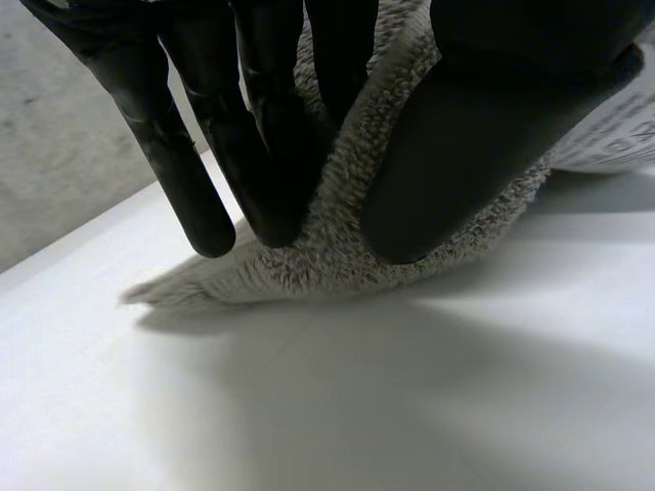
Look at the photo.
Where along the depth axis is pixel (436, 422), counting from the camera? Approx. 19.5 cm
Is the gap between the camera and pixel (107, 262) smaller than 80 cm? Yes
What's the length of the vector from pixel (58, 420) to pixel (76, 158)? Approx. 42.1 cm
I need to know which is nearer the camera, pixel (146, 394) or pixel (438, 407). Pixel (438, 407)
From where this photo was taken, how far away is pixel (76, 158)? Approx. 56.3 cm
